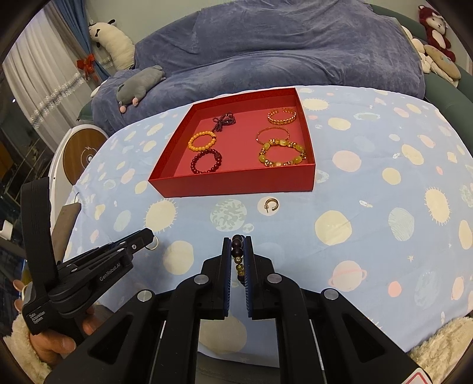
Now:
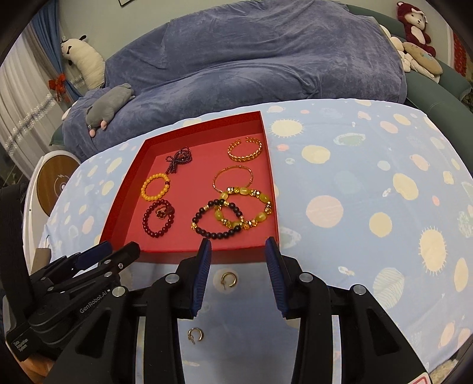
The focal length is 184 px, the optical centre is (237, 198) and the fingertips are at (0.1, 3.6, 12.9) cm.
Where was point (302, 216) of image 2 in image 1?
[329, 162]
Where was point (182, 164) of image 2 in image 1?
[227, 125]
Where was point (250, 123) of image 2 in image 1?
[286, 97]
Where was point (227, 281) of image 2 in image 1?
[270, 206]
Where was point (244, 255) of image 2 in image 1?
[284, 185]
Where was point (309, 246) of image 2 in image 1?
[336, 182]
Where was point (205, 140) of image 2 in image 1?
[247, 109]
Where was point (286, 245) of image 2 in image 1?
[318, 181]
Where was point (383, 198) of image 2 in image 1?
[393, 159]
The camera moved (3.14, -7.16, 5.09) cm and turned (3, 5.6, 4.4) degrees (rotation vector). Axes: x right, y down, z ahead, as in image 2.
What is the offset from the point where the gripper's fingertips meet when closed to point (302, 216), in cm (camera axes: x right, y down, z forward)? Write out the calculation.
Match in image 1: (329, 162)
Lens distortion: too large to triangulate
Depth ≈ 21.1 cm
Right of the camera ≈ 7.8 cm
Down from the camera ≈ 2.1 cm
Offset = (right, down, depth) − fingertips = (7.8, 2.1, 21.1) − (0.1, 3.6, 12.9) = (7.7, -1.5, 8.2) cm
Between the fingers? no
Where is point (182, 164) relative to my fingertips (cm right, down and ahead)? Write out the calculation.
Match in image 1: (227, 125)
Lens distortion: too large to triangulate
Depth ≈ 32.6 cm
Right of the camera ≈ -10.2 cm
Down from the camera ≈ -6.5 cm
Offset = (right, down, depth) − fingertips = (-10.2, -6.5, 32.6) − (0.1, 3.6, 12.9) = (-10.3, -10.1, 19.7) cm
Between the fingers? no
